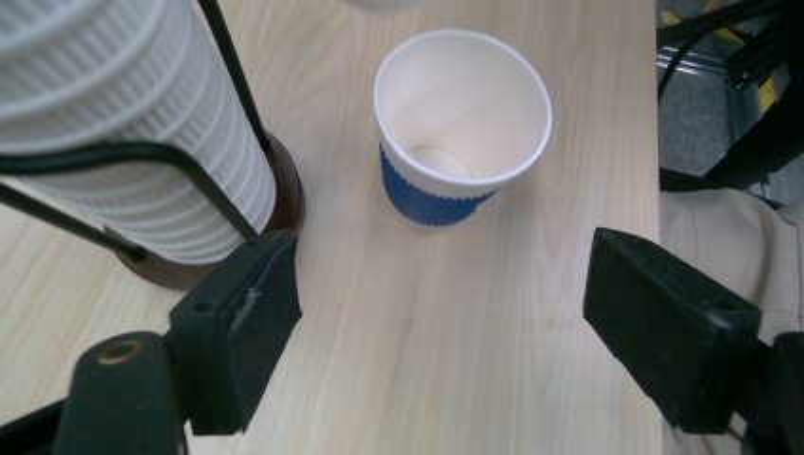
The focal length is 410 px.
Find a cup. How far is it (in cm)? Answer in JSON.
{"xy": [461, 99], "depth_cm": 22.5}
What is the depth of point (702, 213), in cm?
36.5
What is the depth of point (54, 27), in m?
0.09
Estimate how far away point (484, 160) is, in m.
0.25
